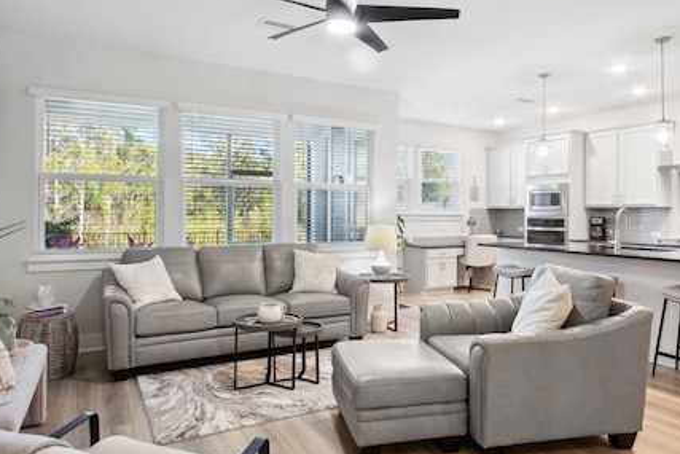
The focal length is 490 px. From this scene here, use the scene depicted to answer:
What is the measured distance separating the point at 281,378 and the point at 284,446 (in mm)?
1048

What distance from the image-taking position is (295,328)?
3.42m

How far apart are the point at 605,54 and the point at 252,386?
422 centimetres

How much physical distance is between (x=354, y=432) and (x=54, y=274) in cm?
325

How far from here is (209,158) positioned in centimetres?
502

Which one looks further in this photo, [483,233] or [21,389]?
[483,233]

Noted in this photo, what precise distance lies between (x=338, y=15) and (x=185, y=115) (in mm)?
2586

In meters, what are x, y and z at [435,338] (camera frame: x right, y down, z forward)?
(0.60, 0.69, 3.03)

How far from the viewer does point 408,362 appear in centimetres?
261

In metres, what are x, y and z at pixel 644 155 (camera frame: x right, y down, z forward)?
(3.92, -0.93, 6.11)

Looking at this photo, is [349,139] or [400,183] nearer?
[349,139]

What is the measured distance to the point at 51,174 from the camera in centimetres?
441

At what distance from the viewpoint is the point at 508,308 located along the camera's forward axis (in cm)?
320

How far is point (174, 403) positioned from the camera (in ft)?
10.6

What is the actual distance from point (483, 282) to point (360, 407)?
568 cm

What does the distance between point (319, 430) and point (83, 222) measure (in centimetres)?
307

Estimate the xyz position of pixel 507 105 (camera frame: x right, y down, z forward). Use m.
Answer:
(2.30, -1.66, 6.54)

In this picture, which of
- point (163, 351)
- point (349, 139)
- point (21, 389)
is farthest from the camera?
point (349, 139)

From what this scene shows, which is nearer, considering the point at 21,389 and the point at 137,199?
the point at 21,389

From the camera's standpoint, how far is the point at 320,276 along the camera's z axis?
473 cm

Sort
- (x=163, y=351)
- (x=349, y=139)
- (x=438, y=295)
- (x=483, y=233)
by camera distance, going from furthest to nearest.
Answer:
(x=483, y=233)
(x=438, y=295)
(x=349, y=139)
(x=163, y=351)

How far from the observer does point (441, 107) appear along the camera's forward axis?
6749mm

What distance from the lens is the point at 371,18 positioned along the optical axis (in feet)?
9.60
